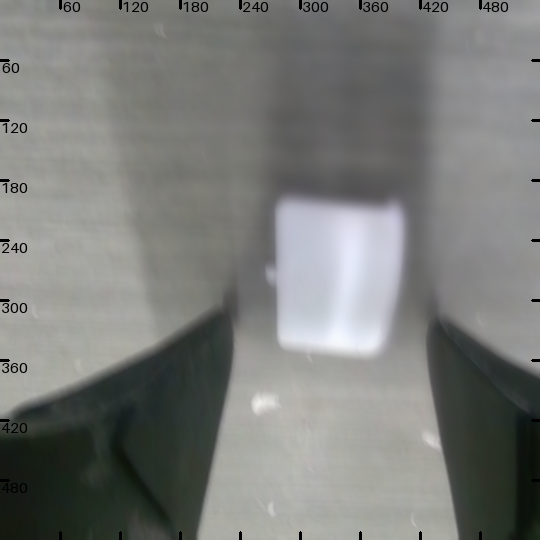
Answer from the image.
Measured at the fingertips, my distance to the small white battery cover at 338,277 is 1.8 centimeters.
